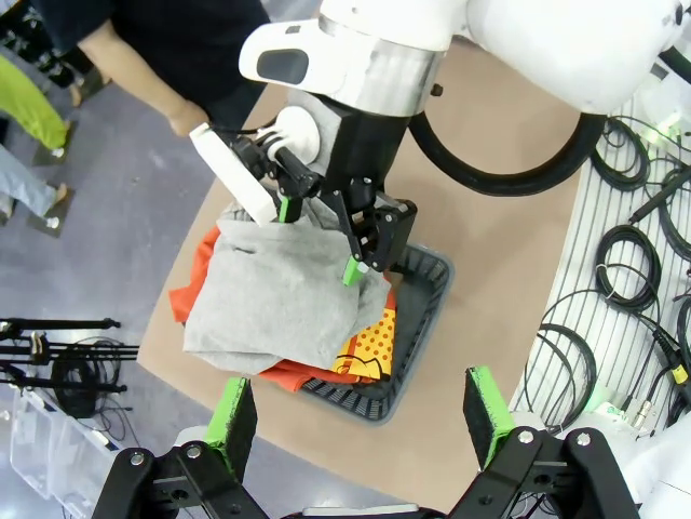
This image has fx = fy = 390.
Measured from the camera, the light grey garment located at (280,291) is 38.1 centimetres away.
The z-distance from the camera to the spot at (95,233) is 168.3 centimetres.
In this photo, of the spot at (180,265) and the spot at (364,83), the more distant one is the spot at (180,265).
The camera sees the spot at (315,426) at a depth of 55.7 centimetres.
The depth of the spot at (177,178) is 166.2 centimetres.
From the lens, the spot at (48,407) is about 145.7 centimetres away.
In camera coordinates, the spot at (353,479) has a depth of 53.3 centimetres.
